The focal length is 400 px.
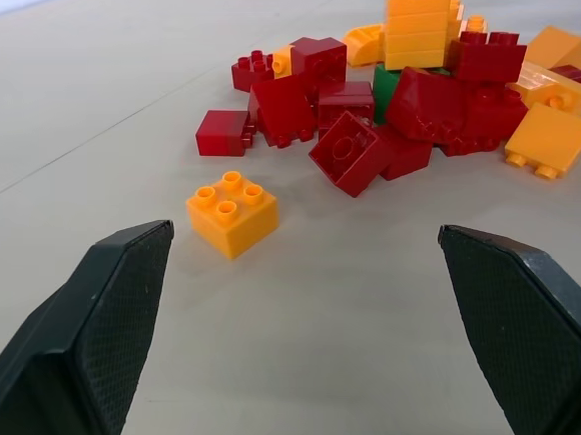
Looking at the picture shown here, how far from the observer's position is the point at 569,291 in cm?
6.7

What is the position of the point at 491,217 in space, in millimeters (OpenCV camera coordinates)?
(93, 0, 185)

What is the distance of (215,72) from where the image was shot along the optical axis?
0.33m

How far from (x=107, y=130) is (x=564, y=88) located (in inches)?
10.88

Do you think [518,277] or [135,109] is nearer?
[518,277]

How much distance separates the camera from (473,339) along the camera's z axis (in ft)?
0.29

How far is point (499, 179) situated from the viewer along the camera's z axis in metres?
0.20

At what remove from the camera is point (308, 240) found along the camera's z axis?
0.18 metres

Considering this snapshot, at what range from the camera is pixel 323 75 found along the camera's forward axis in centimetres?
22.8

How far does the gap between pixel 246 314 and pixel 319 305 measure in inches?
1.08

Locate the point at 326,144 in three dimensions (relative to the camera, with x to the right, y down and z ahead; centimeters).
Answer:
(1.7, -3.5, 18.9)

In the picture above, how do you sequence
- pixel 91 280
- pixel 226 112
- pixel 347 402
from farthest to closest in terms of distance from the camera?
pixel 226 112 → pixel 347 402 → pixel 91 280

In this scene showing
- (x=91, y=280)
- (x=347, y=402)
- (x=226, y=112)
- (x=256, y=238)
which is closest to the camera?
(x=91, y=280)

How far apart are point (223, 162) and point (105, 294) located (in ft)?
0.56

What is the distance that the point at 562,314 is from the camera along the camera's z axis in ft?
0.21

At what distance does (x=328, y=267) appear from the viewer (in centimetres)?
16.6

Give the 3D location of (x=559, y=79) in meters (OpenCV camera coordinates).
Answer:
(0.145, -0.075, 0.212)

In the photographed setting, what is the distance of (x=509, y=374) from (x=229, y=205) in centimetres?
12.1

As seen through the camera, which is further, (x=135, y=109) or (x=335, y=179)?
(x=135, y=109)

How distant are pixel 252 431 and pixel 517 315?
0.257 feet

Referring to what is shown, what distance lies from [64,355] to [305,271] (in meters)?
0.12

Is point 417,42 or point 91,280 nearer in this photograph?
point 91,280

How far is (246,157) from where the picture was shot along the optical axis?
0.756 ft
